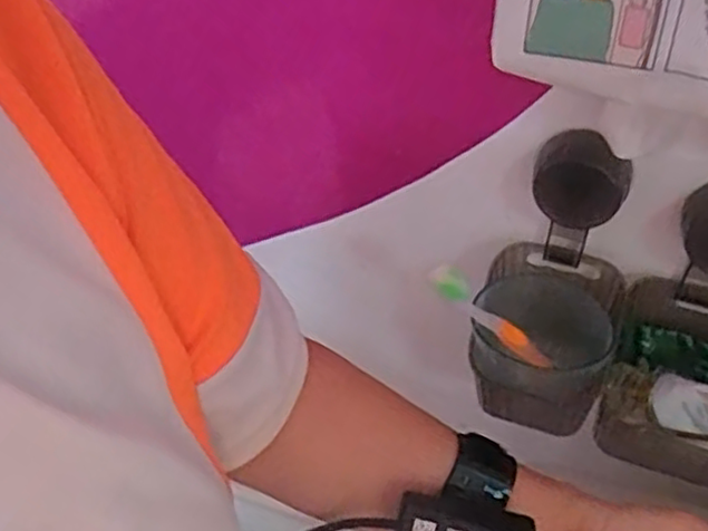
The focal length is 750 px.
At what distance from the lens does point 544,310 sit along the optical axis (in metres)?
0.49

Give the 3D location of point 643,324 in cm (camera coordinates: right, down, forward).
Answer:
(21.0, 4.2, 52.2)

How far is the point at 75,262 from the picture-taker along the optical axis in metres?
0.23

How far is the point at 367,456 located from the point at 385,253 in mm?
234

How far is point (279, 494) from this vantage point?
407mm

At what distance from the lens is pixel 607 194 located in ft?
1.45

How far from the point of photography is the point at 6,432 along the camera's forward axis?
20.3cm

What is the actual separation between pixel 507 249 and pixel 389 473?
19.4 cm

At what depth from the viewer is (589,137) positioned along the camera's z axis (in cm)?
41.8

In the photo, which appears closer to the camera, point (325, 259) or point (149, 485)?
point (149, 485)

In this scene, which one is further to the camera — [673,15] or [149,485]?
[673,15]

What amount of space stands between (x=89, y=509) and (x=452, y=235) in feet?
1.24

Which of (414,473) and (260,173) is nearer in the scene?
(414,473)

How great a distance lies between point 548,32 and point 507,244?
23.7 cm

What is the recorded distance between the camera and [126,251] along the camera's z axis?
0.815 feet

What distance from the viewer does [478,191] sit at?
0.52m

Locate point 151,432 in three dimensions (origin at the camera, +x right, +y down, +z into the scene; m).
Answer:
(-0.068, 0.057, 0.260)

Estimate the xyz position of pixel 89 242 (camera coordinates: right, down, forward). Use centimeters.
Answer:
(-8.0, -0.7, 23.6)

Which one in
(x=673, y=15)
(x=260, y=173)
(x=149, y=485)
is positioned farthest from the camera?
(x=260, y=173)

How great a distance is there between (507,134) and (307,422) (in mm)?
215

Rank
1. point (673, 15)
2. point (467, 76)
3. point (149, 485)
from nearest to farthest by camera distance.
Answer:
point (149, 485), point (673, 15), point (467, 76)

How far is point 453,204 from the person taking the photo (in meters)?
0.54

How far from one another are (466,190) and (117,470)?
1.124 feet
